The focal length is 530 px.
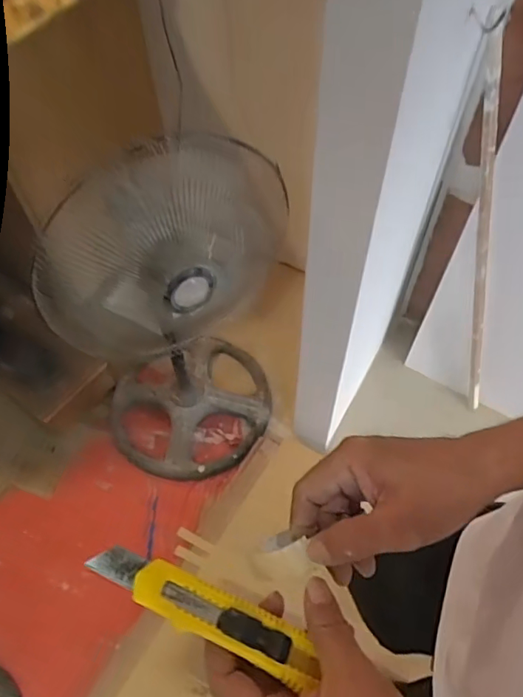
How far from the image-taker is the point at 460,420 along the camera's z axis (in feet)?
5.998

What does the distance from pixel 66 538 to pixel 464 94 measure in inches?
58.50

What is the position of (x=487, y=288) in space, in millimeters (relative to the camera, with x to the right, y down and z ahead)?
(587, -156, 1362)

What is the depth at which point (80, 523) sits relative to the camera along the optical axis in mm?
1533

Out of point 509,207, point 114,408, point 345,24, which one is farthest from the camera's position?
point 114,408

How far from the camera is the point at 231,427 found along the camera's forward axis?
162.6 cm

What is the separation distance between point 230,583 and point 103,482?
55.1 cm

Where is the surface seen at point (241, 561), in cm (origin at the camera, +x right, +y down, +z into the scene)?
(-5.0, 52.0, 128.1)

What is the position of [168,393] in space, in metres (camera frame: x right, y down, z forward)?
(-0.278, 0.136, 1.573)

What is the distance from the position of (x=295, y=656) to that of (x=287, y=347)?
137.0 centimetres

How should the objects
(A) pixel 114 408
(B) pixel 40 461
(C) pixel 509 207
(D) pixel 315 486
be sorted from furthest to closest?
(A) pixel 114 408, (B) pixel 40 461, (C) pixel 509 207, (D) pixel 315 486

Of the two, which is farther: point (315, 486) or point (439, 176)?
point (439, 176)

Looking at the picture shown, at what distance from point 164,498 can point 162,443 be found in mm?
171

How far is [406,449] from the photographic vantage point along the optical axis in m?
0.328

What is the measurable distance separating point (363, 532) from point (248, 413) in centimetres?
133.9

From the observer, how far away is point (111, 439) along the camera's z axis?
1607 mm

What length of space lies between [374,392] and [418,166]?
772mm

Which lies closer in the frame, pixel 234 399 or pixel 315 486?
pixel 315 486

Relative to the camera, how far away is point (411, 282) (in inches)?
69.15

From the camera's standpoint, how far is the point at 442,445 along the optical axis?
329mm

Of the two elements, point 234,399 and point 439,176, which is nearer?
point 439,176

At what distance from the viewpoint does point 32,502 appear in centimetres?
148.7

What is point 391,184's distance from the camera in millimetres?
1380
